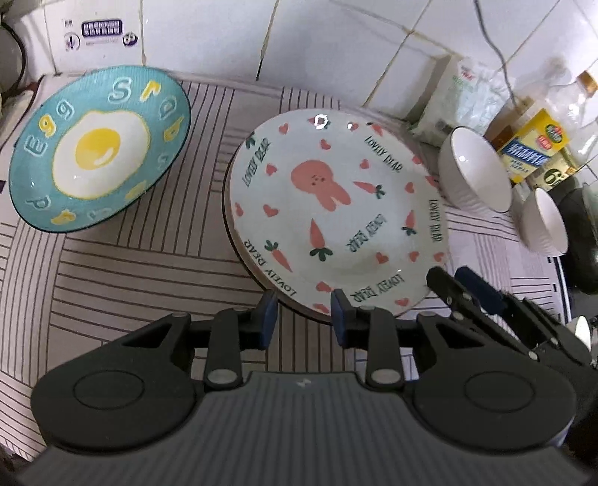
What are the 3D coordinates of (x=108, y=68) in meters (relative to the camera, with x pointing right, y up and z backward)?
(-0.218, 0.184, -0.220)

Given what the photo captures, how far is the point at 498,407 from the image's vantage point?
0.040m

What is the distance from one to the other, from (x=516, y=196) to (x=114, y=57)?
67.5cm

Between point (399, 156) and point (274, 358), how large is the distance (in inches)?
8.79

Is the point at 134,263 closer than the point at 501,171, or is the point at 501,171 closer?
the point at 134,263

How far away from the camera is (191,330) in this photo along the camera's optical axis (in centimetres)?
8.7

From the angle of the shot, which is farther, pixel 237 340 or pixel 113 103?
pixel 113 103

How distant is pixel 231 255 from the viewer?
0.705ft

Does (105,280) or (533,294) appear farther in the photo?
(533,294)

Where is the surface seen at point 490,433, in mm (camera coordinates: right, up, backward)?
(38, -41, -35)

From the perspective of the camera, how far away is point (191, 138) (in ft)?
0.822

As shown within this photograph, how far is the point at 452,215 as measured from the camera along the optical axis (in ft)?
1.029

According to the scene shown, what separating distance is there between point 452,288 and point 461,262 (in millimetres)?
144

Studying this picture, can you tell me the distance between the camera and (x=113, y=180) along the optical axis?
208 millimetres

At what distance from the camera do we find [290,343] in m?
0.198

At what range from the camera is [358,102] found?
0.353 m

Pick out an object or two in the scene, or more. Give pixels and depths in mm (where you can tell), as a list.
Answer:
- smaller bowl (543,221)
- dark pan (583,239)
- teal fried-egg plate (100,149): 211 mm
- large white bowl (475,168): 323 mm

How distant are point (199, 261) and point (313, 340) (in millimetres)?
106
